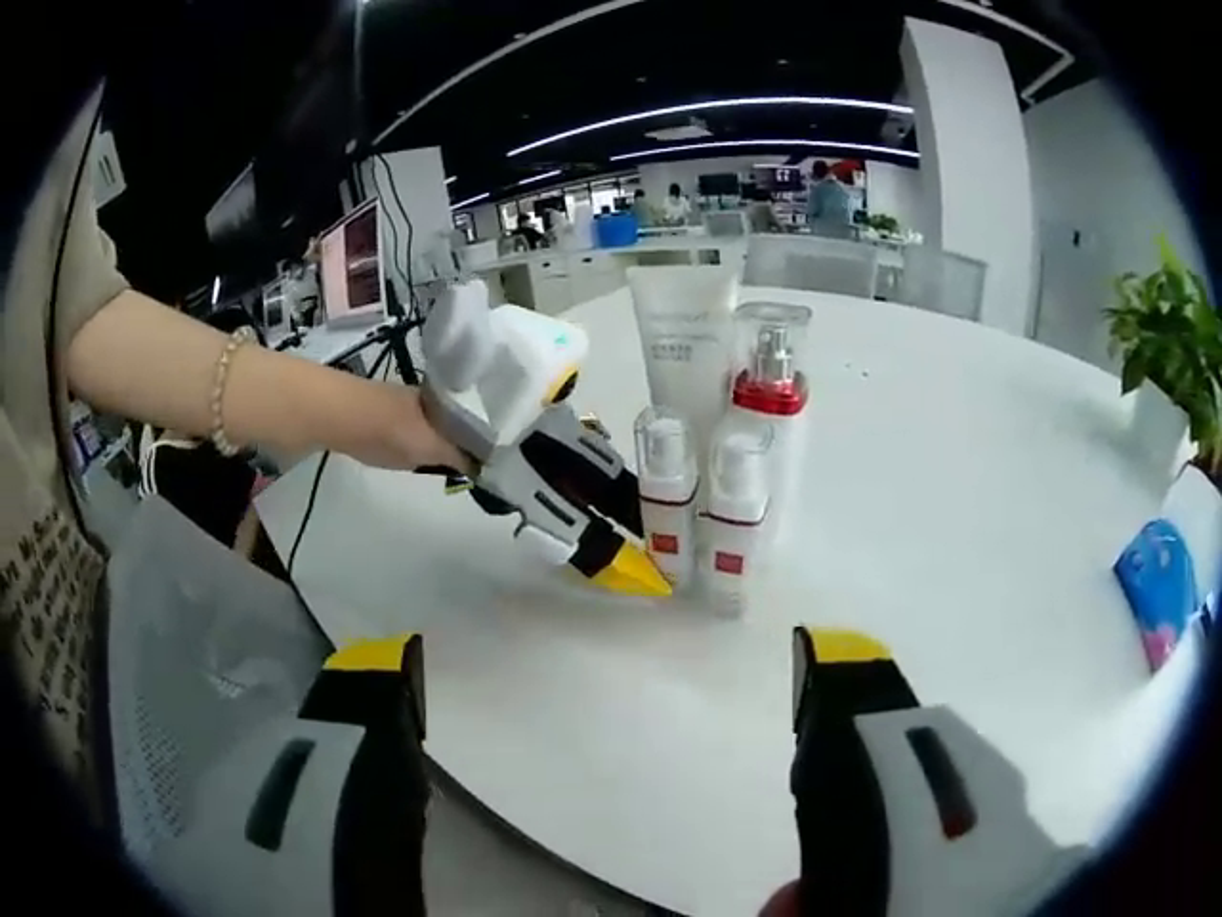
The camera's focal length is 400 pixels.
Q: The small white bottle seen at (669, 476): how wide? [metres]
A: Probably around 0.028 m.
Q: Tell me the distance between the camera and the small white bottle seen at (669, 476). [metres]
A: It's about 0.194 m away.
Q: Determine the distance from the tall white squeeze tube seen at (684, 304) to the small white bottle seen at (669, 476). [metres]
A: About 0.089 m.
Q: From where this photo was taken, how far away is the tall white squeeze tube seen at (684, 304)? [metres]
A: It's roughly 0.195 m from the lens.
